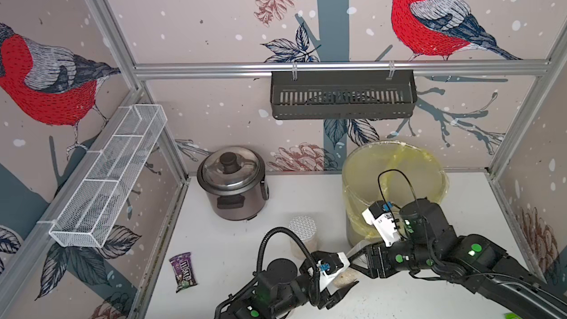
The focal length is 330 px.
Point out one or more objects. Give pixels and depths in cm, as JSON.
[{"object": "clear plastic jar lid", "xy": [427, 310], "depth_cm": 89.9}, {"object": "purple M&M's candy packet", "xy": [182, 264], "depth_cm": 97.7}, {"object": "silver rice cooker", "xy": [232, 178], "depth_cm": 98.2}, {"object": "black hanging wire basket", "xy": [295, 96], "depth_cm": 95.6}, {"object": "white wire mesh shelf", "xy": [142, 121], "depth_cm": 95.1}]
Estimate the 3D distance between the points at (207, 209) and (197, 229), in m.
0.081
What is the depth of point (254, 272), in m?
0.595
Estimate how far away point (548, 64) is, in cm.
92.8
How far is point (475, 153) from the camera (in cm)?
122.3
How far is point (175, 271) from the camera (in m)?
0.972
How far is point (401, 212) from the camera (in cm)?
58.6
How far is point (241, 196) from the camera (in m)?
0.985
